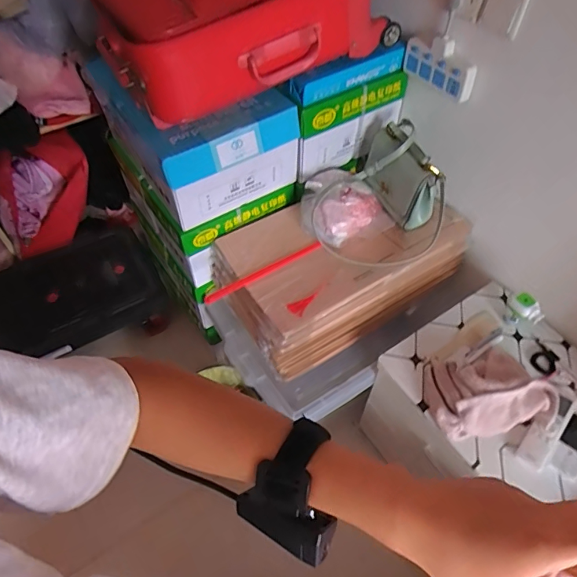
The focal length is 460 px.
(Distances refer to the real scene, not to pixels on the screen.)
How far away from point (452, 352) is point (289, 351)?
0.363 metres

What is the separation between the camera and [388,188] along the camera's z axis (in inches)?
43.06

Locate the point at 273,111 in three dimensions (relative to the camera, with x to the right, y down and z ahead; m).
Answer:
(-0.031, -0.362, 0.929)

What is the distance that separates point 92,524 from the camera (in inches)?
43.69

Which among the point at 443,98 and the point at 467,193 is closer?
the point at 443,98

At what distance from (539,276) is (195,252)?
82.2cm

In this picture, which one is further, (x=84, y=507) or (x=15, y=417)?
(x=84, y=507)

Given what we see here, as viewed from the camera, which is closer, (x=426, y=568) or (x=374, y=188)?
(x=426, y=568)

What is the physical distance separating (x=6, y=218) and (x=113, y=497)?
0.941m

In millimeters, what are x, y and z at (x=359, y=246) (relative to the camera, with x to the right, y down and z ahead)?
(168, -100, 1083)

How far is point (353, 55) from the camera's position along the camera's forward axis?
0.923 metres

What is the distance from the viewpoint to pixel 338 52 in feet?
2.935

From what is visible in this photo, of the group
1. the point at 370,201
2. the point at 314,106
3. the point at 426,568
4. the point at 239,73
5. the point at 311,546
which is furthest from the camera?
the point at 370,201

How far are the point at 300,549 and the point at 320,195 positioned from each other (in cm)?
83.6

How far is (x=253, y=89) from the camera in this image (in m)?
0.858

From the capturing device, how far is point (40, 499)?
0.255 m

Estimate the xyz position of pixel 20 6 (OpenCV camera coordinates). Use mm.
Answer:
(-624, -658, 1060)

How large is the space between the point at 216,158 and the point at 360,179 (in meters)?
0.379

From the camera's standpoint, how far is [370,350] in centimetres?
118.9

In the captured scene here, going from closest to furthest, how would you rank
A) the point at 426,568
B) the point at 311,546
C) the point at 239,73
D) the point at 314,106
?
the point at 426,568
the point at 311,546
the point at 239,73
the point at 314,106

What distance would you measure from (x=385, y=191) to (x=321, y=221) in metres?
0.197

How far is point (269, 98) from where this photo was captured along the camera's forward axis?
0.931m

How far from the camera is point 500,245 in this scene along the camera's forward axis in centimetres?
111.3
